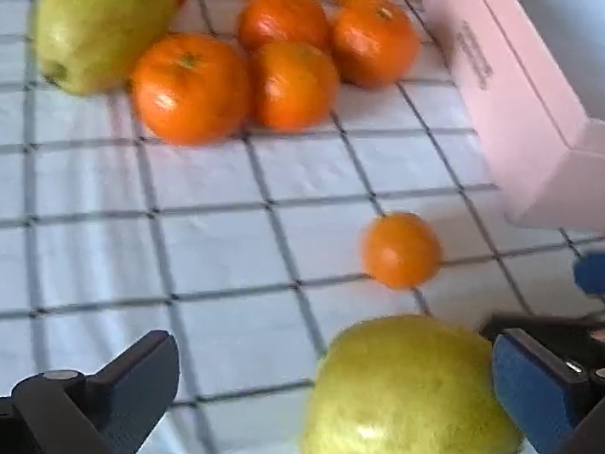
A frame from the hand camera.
Q: The small orange fruit near (402,251) width? (Unit: cm) A rough figure will do. Digits only.
A: 3
Q: Tell me the distance from the viewpoint to the green-yellow fruit near (113,2). (Unit: cm) A rough figure will do. Digits only.
A: 24
